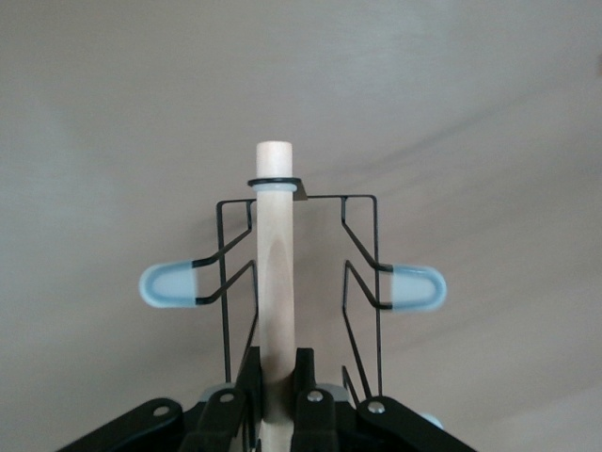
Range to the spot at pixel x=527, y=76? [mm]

386 millimeters, roughly.

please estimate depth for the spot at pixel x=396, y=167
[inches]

Close to 16.0 inches.

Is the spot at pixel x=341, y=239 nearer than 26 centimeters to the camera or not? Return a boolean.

False

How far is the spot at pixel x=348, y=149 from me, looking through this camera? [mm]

The depth is 398 millimeters.

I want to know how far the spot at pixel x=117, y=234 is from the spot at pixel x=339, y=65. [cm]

Approximately 30.5 centimeters.

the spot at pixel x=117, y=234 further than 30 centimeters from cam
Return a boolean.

True

